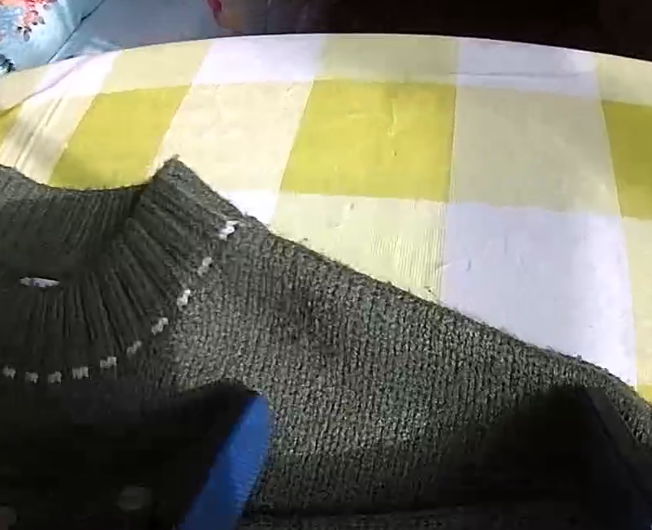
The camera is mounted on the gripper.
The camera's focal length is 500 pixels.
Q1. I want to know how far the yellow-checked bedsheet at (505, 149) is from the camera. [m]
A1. Seen from the camera, the yellow-checked bedsheet at (505, 149) lies at a depth of 0.159 meters.

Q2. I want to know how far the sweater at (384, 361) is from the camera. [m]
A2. Seen from the camera, the sweater at (384, 361) lies at a depth of 0.116 meters.

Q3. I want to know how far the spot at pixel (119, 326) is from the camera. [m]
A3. Seen from the camera, the spot at pixel (119, 326) lies at a depth of 0.135 meters.

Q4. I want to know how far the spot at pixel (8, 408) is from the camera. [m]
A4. Seen from the camera, the spot at pixel (8, 408) lies at a depth of 0.132 meters.

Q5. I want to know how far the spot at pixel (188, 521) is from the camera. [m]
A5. Seen from the camera, the spot at pixel (188, 521) lies at a depth of 0.072 meters.

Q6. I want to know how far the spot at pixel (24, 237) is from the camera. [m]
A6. Seen from the camera, the spot at pixel (24, 237) lies at a depth of 0.166 meters.

